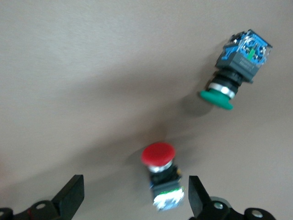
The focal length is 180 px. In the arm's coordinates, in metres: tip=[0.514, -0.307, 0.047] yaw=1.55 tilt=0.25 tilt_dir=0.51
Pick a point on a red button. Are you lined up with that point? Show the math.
Red button: at (161, 172)
Going straight down, the gripper lands at: (133, 149)
Offset right in the picture ≈ 0.029 m
Offset up in the picture ≈ -0.015 m
Picture right, in the arm's axes = (cos(yaw), sin(yaw)) = (cos(1.55), sin(1.55)) = (0.021, 1.000)
Picture up, in the arm's axes = (-sin(yaw), cos(yaw)) = (-1.000, 0.021)
Move = offset right × picture right + offset up × picture up = 0.029 × (0.021, 1.000) + (-0.015) × (-1.000, 0.021) = (0.016, 0.029) m
Goal = tip + move = (0.514, -0.307) + (0.016, 0.029) = (0.530, -0.278) m
Distance to move = √(0.016² + 0.029²) = 0.033 m
Lined up (within 0.02 m)? 0.033 ≥ 0.02, so no
